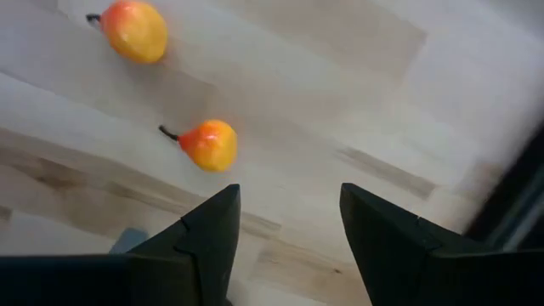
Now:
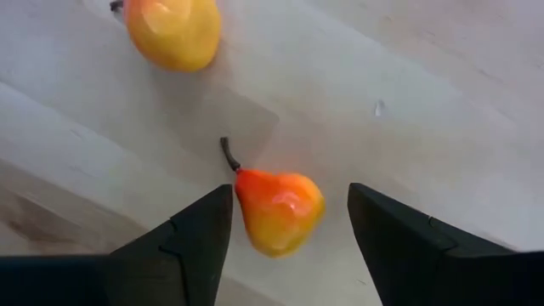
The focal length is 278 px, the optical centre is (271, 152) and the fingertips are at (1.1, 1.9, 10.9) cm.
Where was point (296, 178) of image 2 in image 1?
[215, 123]
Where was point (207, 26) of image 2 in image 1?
[159, 35]
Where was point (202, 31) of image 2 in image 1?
[156, 38]
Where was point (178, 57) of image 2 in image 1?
[142, 56]
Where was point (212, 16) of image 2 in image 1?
[162, 27]
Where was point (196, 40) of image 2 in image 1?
[153, 44]
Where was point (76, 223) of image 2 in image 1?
[83, 171]
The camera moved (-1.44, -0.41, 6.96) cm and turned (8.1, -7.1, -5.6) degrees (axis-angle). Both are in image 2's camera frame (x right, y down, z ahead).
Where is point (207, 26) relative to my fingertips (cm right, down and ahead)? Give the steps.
Match in image 1: (159, 35)
Lens distortion: small
Corrected for the turn = (159, 35) rotated by (-8.1, 7.1, 5.6) degrees = (211, 75)
Disparity in y = 75 - 26 = 49 px
Pixels from centre = 75 - 152 = -77 px
Depth = (focal length × move down - pixels from centre × move ahead) / disparity = (278 × (-0.41) - (-77) × 6.96) / 49 = (-113.98 - (-535.92)) / 49 = 421.94 / 49 = 8.6 cm
Right of the camera = (x - centre x) × depth / focal length = (207 - 271) × 8.6 / 278 = -2.0 cm
Down from the camera = (y - centre y) × depth / focal length = (26 - 152) × 8.6 / 278 = -3.9 cm
Offset = (right, down, depth) - fingertips = (-2.0, -3.9, 8.6) - (1.1, 1.9, 10.9) = (-3.1, -5.8, -2.3) cm
Between the fingers? no
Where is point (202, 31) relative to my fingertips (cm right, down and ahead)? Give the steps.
Match in image 1: (156, 38)
Lens distortion: small
Corrected for the turn = (156, 38) rotated by (-8.1, 7.1, 5.6) degrees = (208, 77)
Disparity in y = 77 - 31 = 46 px
Pixels from centre = 77 - 152 = -75 px
Depth = (focal length × move down - pixels from centre × move ahead) / disparity = (278 × (-0.41) - (-75) × 6.96) / 46 = (-113.98 - (-522)) / 46 = 408.02 / 46 = 8.9 cm
Right of the camera = (x - centre x) × depth / focal length = (202 - 271) × 8.9 / 278 = -2.2 cm
Down from the camera = (y - centre y) × depth / focal length = (31 - 152) × 8.9 / 278 = -3.9 cm
Offset = (right, down, depth) - fingertips = (-2.2, -3.9, 8.9) - (1.1, 1.9, 10.9) = (-3.3, -5.8, -2.0) cm
Between the fingers? no
